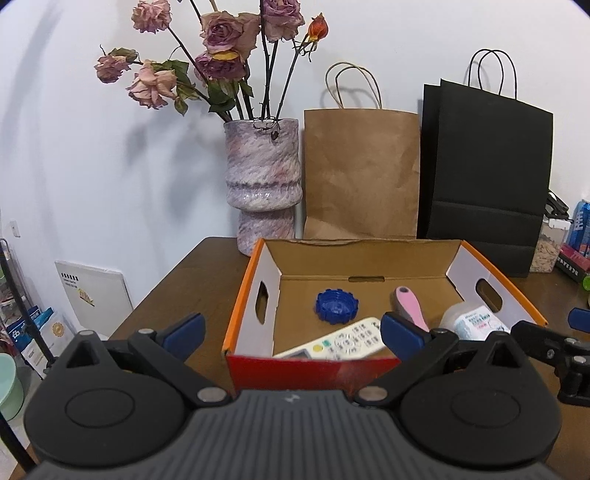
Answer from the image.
Operator: Please compare the spot at (x=158, y=198) and the spot at (x=474, y=42) and say which is nearer to the camera. Answer in a sentence.
Robot: Of the spot at (x=158, y=198) and the spot at (x=474, y=42), the one in front from the camera's view is the spot at (x=474, y=42).
Operator: the depth at the spot at (x=191, y=451)? A rough figure will do. Answer in a sentence.
Robot: Measured from the camera, the spot at (x=191, y=451) is 4 centimeters away.
Operator: Check if the spot at (x=222, y=203) is closer to camera than the spot at (x=489, y=243). Yes or no?
Robot: No
Operator: So how far away from us is the spot at (x=504, y=340) in this picture? A rough figure will do. Answer in a sentence.
Robot: The z-distance from the camera to the spot at (x=504, y=340) is 8 centimeters.
